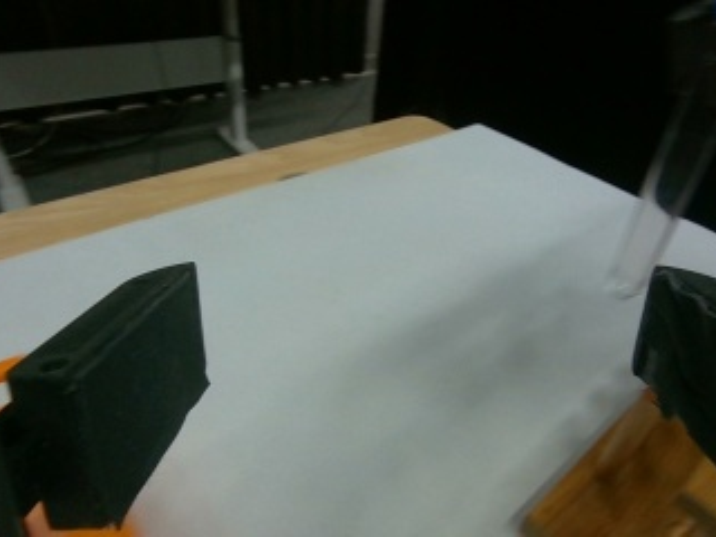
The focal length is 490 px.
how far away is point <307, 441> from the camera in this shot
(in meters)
0.239
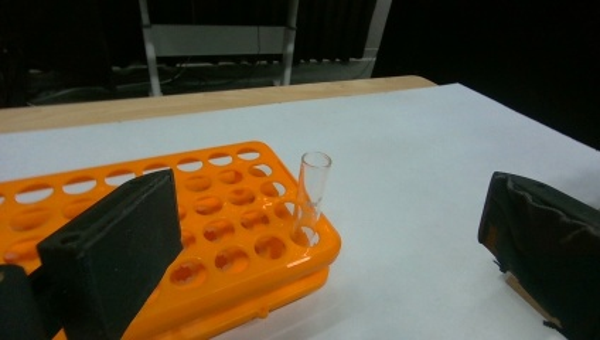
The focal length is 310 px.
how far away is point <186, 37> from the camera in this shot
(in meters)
1.541
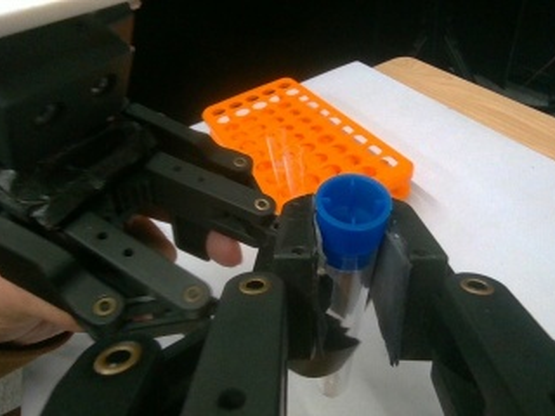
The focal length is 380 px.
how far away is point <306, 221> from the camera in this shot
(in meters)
0.079
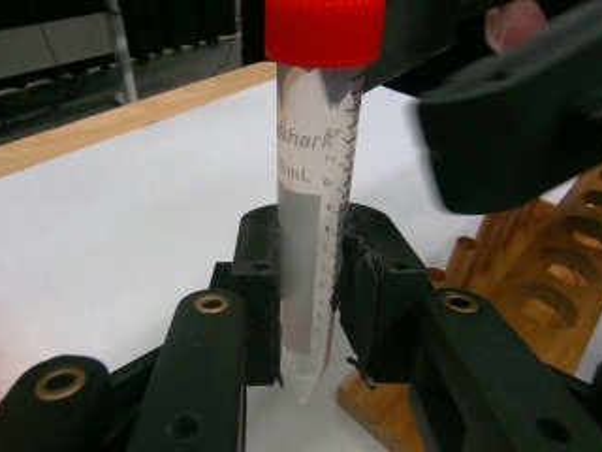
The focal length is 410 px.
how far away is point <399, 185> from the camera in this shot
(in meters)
0.367
